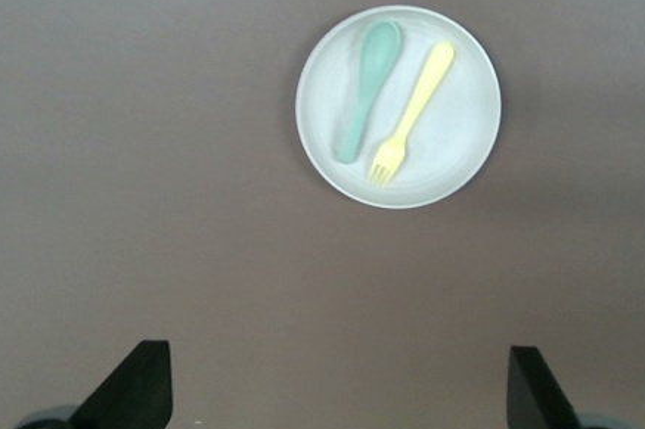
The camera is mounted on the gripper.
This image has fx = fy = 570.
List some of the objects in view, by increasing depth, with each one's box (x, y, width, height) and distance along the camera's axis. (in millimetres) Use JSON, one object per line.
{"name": "teal spoon", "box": [335, 21, 66, 143], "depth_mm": 559}
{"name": "yellow fork", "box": [368, 41, 87, 146], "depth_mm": 583}
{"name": "white round plate", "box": [295, 6, 205, 202], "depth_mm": 587}

